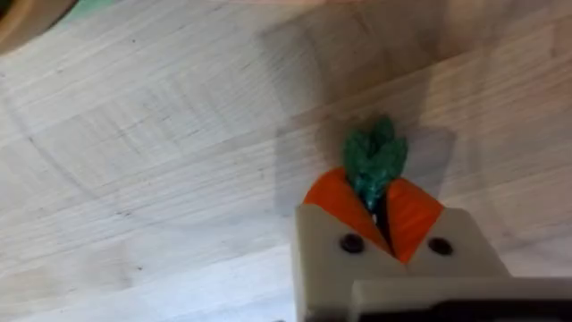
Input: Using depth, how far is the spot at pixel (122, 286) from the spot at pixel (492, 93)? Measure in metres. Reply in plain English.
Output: The spot at pixel (492, 93) lies at a distance from the spot at pixel (122, 286) of about 0.295 m.
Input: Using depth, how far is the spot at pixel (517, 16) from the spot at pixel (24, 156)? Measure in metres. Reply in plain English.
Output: The spot at pixel (24, 156) lies at a distance from the spot at pixel (517, 16) of about 0.288 m.
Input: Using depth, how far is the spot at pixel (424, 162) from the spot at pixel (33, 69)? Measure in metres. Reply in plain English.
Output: The spot at pixel (33, 69) lies at a distance from the spot at pixel (424, 162) of about 0.229 m.
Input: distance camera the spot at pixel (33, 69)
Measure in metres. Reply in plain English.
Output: The spot at pixel (33, 69) has a depth from the camera of 0.175 m.
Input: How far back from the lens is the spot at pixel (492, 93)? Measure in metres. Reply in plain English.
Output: Measured from the camera, the spot at pixel (492, 93) is 0.177 m away.
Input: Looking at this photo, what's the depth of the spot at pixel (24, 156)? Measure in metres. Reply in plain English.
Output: The estimated depth of the spot at pixel (24, 156) from the camera is 0.204 m.
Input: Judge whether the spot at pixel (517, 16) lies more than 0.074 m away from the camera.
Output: Yes
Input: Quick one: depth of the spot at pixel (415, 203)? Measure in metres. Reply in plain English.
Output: The camera sees the spot at pixel (415, 203) at a depth of 0.161 m.
